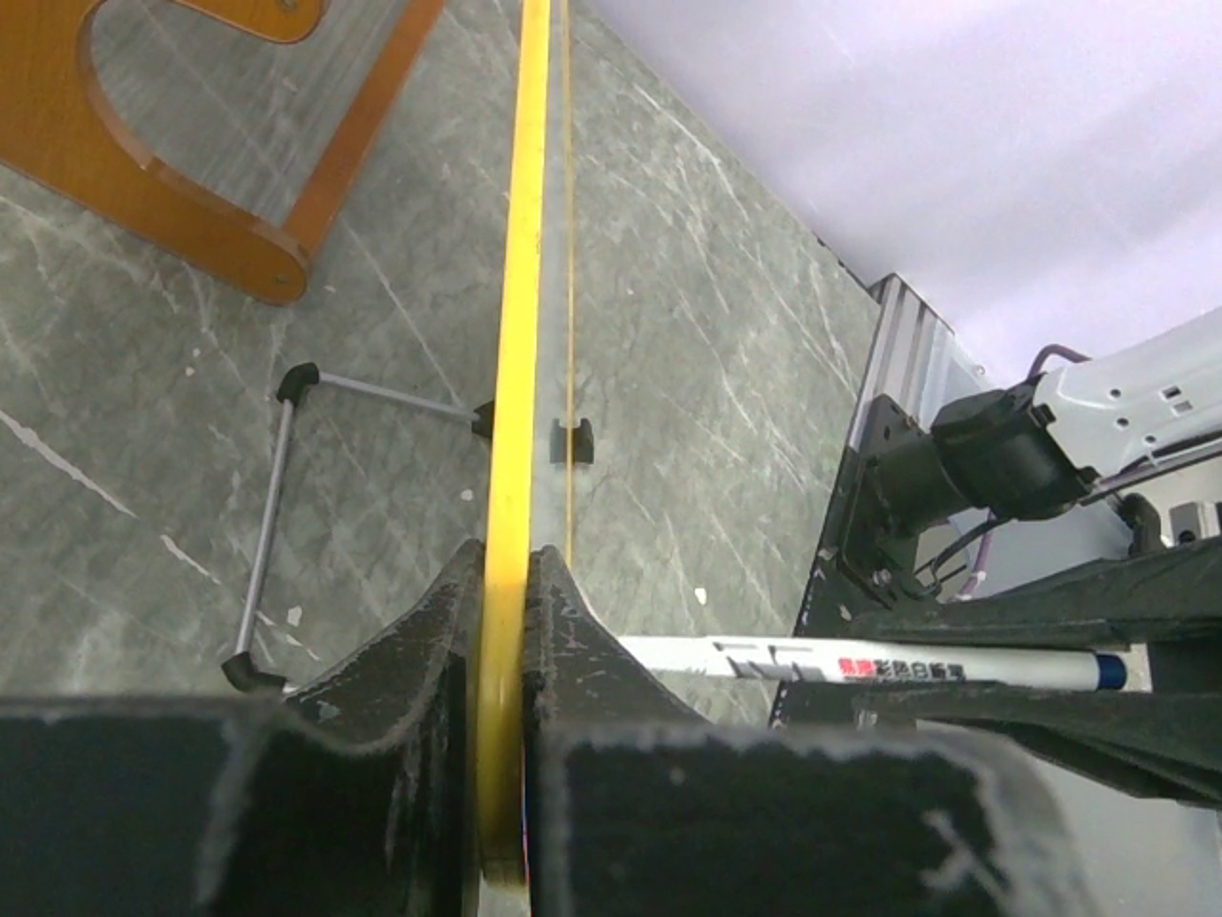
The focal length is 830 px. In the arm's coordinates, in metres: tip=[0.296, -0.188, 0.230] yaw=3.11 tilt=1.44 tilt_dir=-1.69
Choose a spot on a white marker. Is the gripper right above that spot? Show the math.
White marker: pixel (726, 658)
Spot straight below the gripper: (224, 755)
Error right in the picture ≈ 0.068 m
Error up in the picture ≈ -0.002 m
Picture right, in the arm's axes = (cos(yaw), sin(yaw)) = (cos(3.11), sin(3.11)) = (-1.000, 0.032)
Picture up, in the arm's axes = (-sin(yaw), cos(yaw)) = (-0.032, -1.000)
Move = error right * picture right + error up * picture up = 0.068 * (-1.000, 0.032) + (-0.002) * (-0.032, -1.000) = (-0.068, 0.004) m
Target = tip + move = (0.296, -0.188) + (-0.068, 0.004) = (0.228, -0.184) m
Distance to move = sqrt((-0.068)^2 + 0.004^2) = 0.068 m
Lined up (within 0.02 m)? 0.068 >= 0.02, so no
